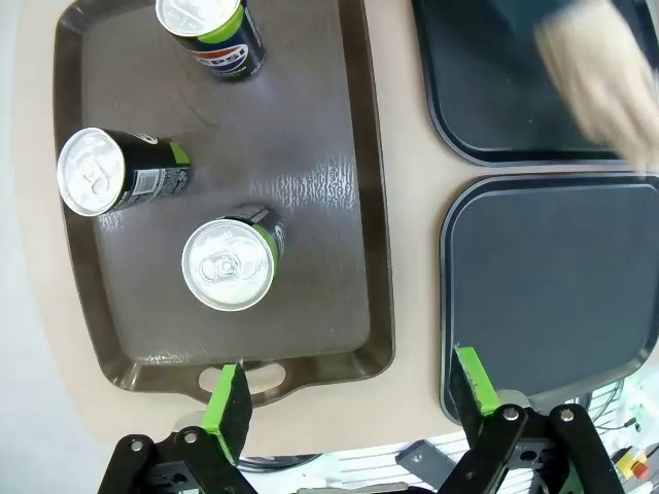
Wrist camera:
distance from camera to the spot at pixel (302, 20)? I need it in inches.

10.8 inches.

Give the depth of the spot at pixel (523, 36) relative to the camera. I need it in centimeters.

28.2 centimeters.

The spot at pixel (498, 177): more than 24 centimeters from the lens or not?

Yes.

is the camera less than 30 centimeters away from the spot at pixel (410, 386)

No.

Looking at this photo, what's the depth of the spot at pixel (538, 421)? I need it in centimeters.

8.6 centimeters.

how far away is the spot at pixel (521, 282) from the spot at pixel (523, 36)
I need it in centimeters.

24.4 centimeters.

